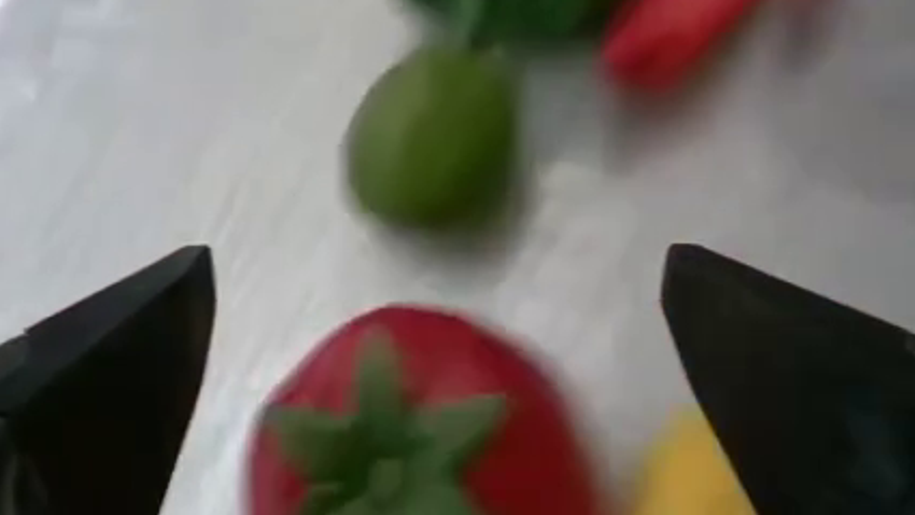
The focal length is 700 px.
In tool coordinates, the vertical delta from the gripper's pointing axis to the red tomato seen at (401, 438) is 0.03 meters down.
